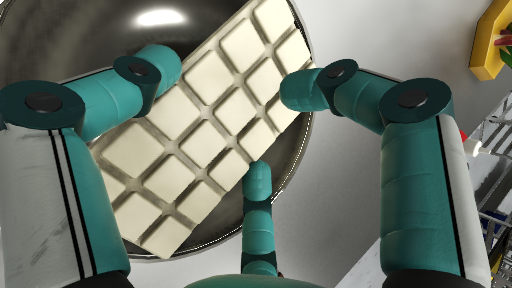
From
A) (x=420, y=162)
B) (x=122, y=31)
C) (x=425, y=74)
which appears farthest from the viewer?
(x=425, y=74)

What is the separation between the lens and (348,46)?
12.67 inches

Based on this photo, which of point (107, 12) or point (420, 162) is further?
point (107, 12)

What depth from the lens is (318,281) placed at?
44.1 centimetres

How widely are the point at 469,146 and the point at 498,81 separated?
424 mm

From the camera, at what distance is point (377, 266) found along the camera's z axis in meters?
2.71

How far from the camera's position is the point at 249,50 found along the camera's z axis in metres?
0.14

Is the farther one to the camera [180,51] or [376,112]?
[180,51]

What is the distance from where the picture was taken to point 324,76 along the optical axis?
107 millimetres

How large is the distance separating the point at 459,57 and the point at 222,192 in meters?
0.55

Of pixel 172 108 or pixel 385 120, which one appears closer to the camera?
pixel 385 120

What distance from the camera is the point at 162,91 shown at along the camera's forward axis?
0.11 metres

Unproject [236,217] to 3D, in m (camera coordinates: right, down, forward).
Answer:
(-0.016, 0.060, 0.216)

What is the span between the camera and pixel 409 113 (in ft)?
0.24

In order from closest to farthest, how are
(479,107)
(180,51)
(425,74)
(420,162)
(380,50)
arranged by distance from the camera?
(420,162), (180,51), (380,50), (425,74), (479,107)

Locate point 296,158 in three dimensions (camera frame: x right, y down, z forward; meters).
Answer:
(0.034, 0.012, 0.224)

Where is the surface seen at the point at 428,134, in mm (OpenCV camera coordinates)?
(43, -2, 66)

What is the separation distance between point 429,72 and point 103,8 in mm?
481

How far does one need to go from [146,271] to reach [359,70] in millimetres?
260

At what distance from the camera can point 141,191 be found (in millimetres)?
134

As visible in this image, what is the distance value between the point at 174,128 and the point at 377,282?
3.35 m

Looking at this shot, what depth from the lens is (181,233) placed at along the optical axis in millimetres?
149
